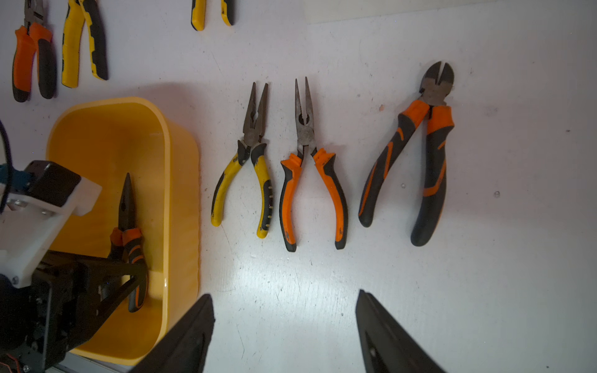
- In 3D, how far are the fingertips from the yellow-handled pliers near x=252, y=148? No need to be exact.
- Close to 174 millimetres.
- Does the orange-and-black pliers near x=430, y=104 lie closer than 100 millimetres to the tips of the claw? Reply YES or NO.
- NO
